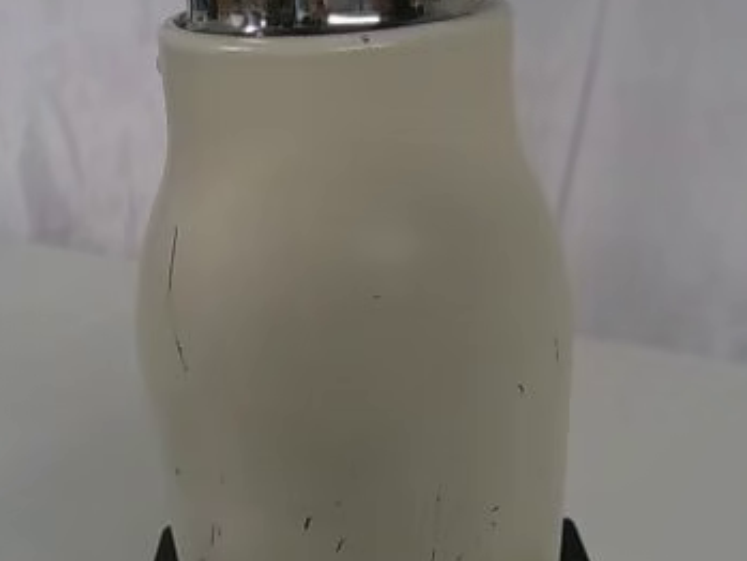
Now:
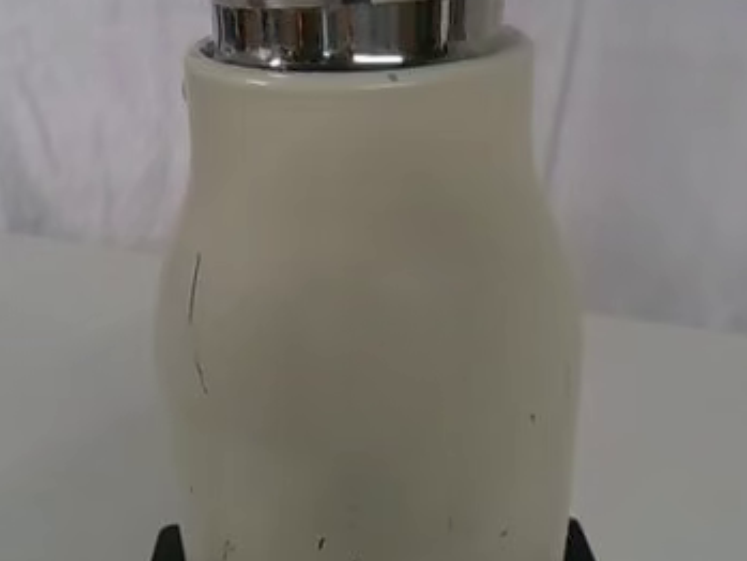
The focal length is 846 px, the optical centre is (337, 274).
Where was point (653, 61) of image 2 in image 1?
[666, 99]
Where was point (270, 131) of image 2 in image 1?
moved
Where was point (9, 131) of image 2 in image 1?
[37, 144]
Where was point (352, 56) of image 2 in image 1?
moved
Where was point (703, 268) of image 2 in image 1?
[709, 301]
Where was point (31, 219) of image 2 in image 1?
[55, 230]
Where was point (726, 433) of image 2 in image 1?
[725, 465]
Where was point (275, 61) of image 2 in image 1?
moved
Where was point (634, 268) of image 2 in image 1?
[642, 298]
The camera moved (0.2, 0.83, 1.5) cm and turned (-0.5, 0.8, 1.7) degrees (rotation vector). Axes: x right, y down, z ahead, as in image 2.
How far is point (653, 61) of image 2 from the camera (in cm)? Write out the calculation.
In image 1: (666, 99)
Lens distortion: small
With the camera's turn undone = (666, 99) rotated by (0.5, -0.8, -1.7) degrees = (648, 83)
Parallax in y = 83 - 61 = 22 px
Pixels from centre = 83 - 274 = -191 px
Depth = (focal length * move down - pixels from centre * move ahead) / parallax = (846 * 0.83 - (-191) * 1.5) / 22 = (702.18 - (-286.5)) / 22 = 988.68 / 22 = 44.9 cm
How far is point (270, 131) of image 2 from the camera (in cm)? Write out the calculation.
In image 1: it moved, so can't triangulate
Depth by eye ≈ 10.4 cm
